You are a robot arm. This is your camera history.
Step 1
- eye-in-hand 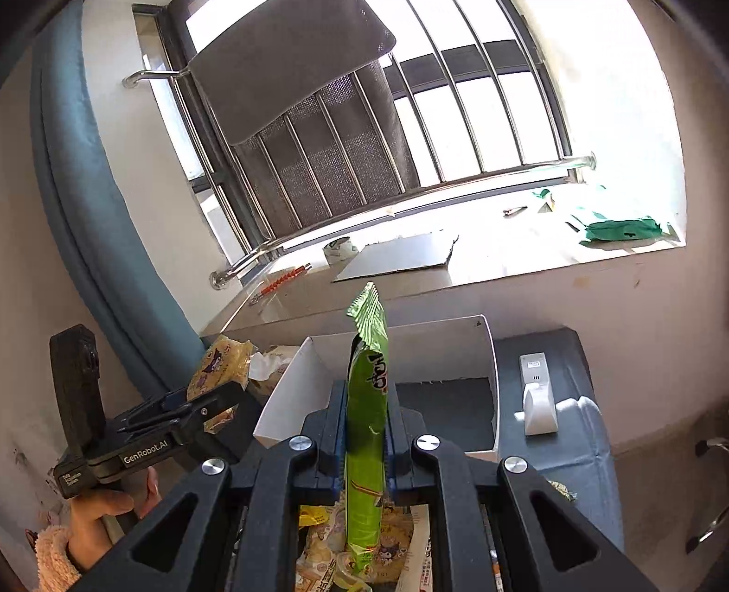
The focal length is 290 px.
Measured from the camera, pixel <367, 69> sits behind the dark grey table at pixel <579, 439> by 39.3 centimetres.
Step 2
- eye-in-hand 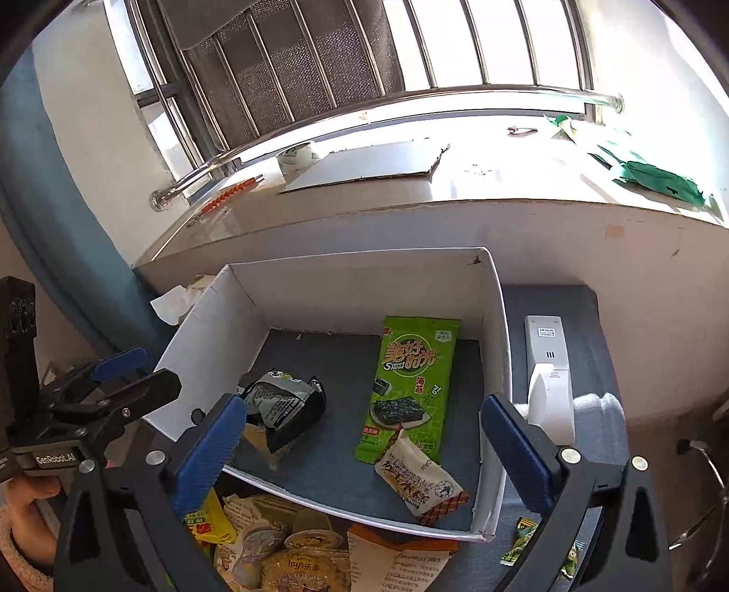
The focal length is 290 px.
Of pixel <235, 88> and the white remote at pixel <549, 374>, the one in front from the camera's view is the white remote at pixel <549, 374>.
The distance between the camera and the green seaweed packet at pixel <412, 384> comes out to 25.2 centimetres.
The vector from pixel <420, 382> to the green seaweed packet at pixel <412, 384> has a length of 0.7 centimetres.
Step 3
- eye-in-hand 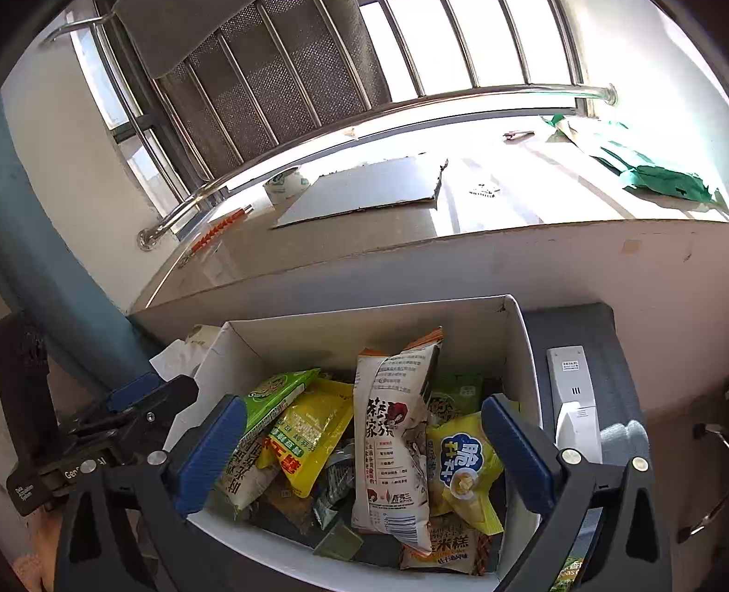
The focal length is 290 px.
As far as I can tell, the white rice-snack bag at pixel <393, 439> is 16.6 centimetres from the camera.
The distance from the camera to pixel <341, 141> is 72.0 centimetres.
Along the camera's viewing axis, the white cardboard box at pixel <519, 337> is 17.8 centimetres out.
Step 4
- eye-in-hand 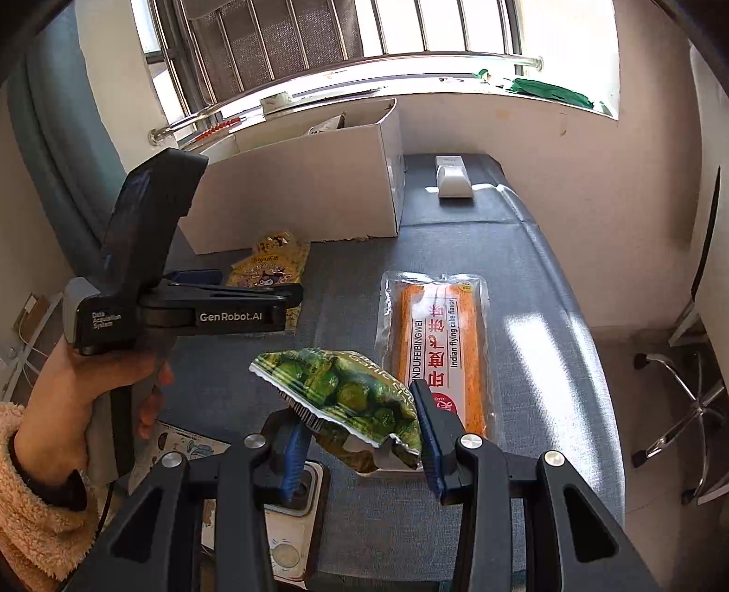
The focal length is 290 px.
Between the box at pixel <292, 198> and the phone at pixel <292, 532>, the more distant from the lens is the box.
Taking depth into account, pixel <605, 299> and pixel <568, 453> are 80.0 centimetres apart.
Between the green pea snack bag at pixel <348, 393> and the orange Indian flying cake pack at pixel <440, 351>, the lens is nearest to the green pea snack bag.
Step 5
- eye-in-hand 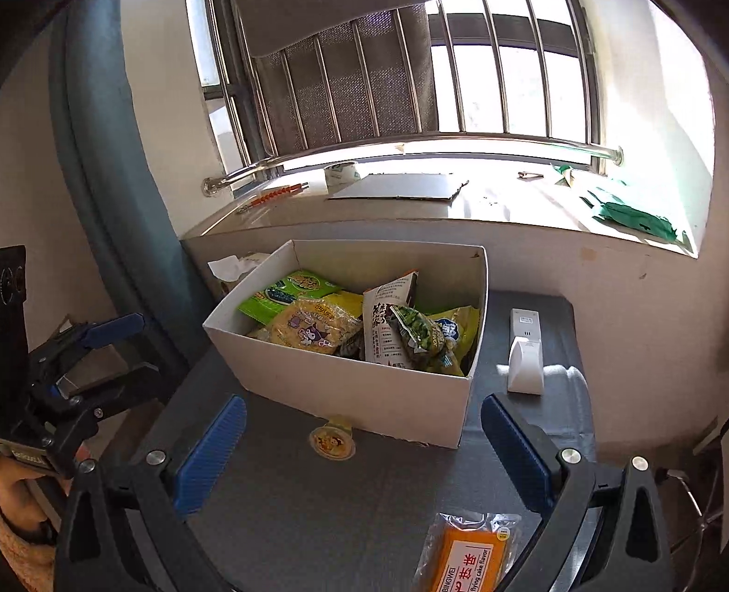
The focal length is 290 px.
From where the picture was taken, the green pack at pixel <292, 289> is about 39.1 centimetres away.
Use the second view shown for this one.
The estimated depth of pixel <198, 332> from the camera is 27.4 centimetres.
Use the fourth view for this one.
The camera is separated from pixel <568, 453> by 11.9 centimetres.
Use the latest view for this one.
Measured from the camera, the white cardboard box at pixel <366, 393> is 23.0 centimetres away.
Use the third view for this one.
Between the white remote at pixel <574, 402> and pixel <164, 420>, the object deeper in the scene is the white remote at pixel <574, 402>.
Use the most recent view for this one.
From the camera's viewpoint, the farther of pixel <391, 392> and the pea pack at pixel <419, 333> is the pea pack at pixel <419, 333>.
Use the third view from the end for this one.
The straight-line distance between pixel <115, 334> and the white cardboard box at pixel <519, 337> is 68.6 centimetres.
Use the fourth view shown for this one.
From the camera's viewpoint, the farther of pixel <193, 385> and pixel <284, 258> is pixel <284, 258>.
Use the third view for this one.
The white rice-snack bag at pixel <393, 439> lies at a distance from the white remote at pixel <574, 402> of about 17.6 centimetres.
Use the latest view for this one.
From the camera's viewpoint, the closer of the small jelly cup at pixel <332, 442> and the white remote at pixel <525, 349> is the small jelly cup.
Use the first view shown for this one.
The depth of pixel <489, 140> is 66.6 centimetres.
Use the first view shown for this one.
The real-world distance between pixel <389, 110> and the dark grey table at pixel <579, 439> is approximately 86.8 centimetres.
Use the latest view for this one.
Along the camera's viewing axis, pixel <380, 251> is 38.3 centimetres out.
